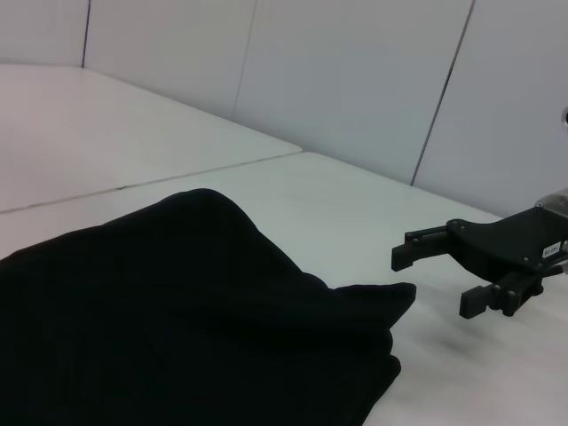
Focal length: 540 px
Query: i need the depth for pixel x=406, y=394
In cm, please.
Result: Around 35.0 centimeters
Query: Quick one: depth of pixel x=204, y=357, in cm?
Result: Around 32.7 centimeters
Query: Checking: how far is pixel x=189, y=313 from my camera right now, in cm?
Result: Around 35.9 centimeters
